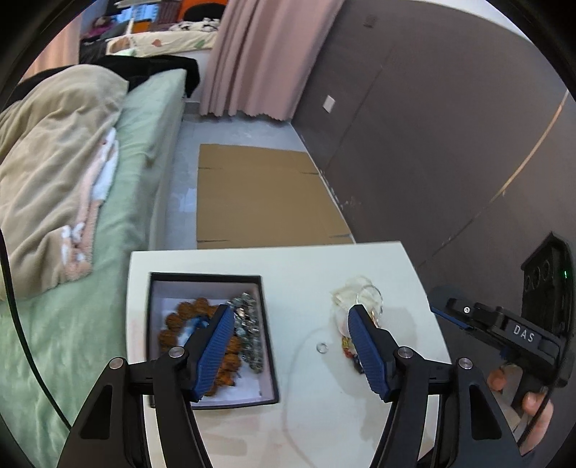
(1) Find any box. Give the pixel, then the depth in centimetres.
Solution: x=268, y=360, 16 centimetres
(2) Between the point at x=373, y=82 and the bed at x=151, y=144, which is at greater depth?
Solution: The point at x=373, y=82.
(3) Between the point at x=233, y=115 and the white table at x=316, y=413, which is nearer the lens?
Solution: The white table at x=316, y=413.
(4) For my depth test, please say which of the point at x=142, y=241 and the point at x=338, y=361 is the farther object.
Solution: The point at x=142, y=241.
